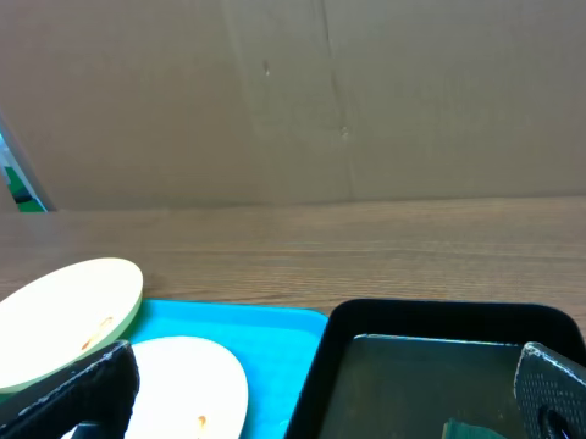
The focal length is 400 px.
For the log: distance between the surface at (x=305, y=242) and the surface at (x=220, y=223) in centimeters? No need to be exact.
About 18cm, straight-line.
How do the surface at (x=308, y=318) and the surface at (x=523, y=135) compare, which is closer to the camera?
The surface at (x=308, y=318), I think.
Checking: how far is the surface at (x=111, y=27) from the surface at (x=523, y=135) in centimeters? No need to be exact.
Approximately 65cm.
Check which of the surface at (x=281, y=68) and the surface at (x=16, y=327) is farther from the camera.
The surface at (x=281, y=68).
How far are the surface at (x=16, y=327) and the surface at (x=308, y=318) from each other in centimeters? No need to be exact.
Somewhere around 33cm.
